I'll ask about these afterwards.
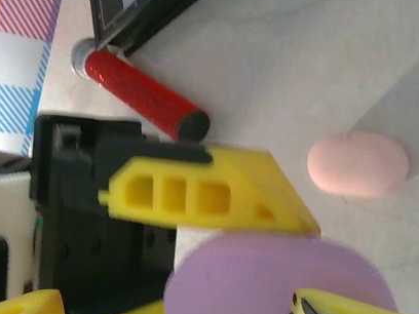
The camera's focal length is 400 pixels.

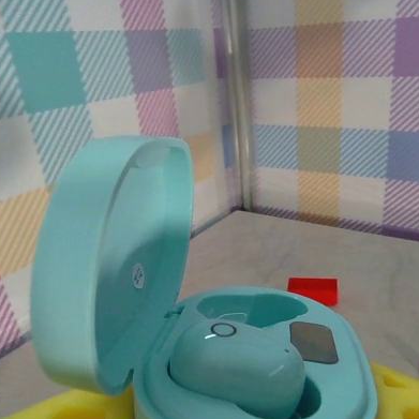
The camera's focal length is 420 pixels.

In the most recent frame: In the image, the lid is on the left.
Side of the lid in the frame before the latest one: right.
